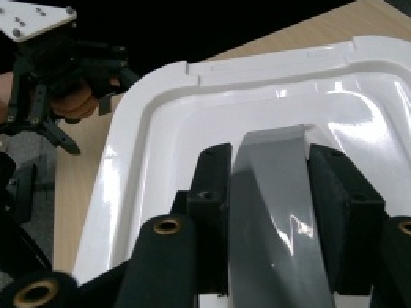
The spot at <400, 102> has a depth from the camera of 15.0 centimeters.
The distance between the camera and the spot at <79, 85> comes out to 41.1 centimeters.
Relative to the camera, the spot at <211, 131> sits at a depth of 16.3 centimeters.
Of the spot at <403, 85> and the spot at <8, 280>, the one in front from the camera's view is the spot at <403, 85>.
